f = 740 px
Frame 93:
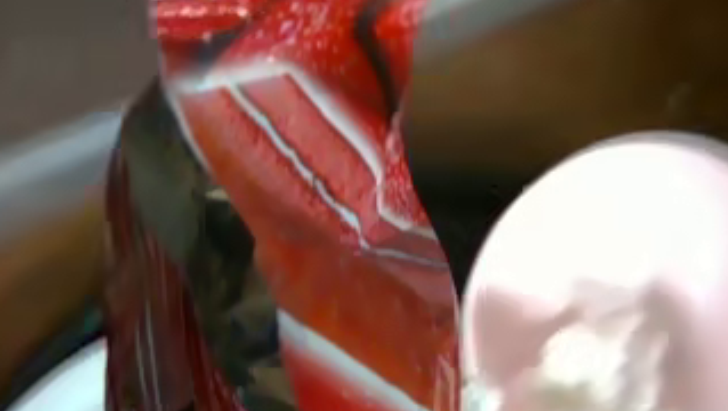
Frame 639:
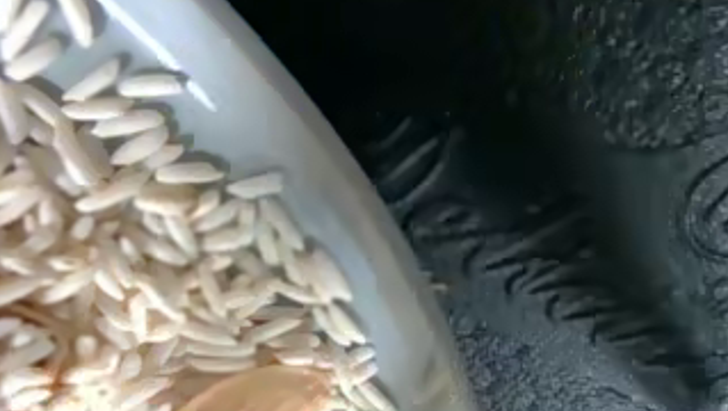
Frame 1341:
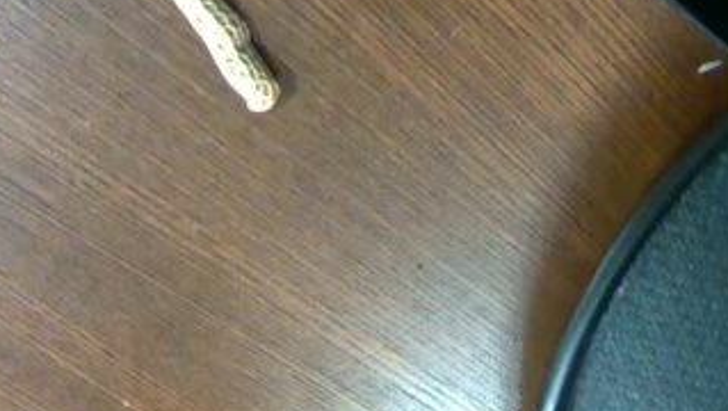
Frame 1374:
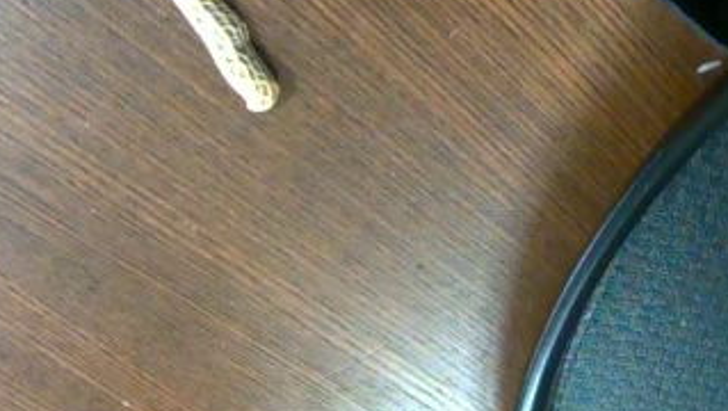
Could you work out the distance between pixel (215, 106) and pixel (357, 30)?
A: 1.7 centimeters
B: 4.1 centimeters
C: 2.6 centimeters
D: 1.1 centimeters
B: 4.1 centimeters
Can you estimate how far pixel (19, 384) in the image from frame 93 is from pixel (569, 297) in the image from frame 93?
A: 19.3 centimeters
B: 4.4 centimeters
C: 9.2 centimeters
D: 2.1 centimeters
A: 19.3 centimeters
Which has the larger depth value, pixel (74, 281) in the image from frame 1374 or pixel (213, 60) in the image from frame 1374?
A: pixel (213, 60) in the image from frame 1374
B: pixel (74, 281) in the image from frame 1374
B: pixel (74, 281) in the image from frame 1374
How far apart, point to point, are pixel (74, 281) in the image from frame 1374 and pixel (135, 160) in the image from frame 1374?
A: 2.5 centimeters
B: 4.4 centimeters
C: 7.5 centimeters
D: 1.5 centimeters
B: 4.4 centimeters
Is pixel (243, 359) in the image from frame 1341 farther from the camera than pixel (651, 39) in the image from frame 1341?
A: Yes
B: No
A: Yes
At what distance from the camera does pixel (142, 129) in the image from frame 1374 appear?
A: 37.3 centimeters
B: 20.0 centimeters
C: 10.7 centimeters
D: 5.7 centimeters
B: 20.0 centimeters
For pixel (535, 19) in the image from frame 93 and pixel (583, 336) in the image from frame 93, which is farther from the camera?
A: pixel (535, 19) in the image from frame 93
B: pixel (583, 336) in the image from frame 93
A: pixel (535, 19) in the image from frame 93
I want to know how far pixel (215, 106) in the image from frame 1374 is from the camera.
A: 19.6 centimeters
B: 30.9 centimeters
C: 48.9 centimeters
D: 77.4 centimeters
A: 19.6 centimeters
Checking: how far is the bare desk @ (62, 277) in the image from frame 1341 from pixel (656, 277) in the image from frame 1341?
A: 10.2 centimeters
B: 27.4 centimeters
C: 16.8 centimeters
C: 16.8 centimeters
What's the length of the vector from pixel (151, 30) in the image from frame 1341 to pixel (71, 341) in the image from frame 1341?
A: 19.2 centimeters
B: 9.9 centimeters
B: 9.9 centimeters
